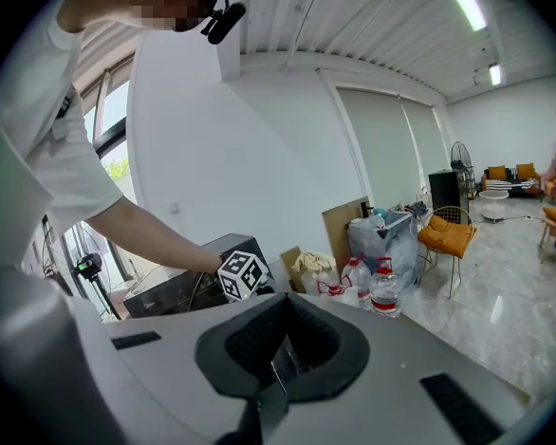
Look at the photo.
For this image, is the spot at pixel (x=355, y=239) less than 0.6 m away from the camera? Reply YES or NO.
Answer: NO.
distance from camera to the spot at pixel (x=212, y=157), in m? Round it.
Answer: 1.2
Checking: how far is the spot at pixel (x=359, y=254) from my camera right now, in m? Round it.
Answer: 1.4
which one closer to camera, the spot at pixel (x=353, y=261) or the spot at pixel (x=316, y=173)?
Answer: spot at pixel (x=353, y=261)
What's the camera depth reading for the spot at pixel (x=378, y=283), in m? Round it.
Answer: 0.9
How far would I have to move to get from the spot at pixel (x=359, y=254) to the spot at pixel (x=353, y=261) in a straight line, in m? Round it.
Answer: 0.3
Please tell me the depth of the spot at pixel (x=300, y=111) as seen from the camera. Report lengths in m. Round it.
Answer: 1.3
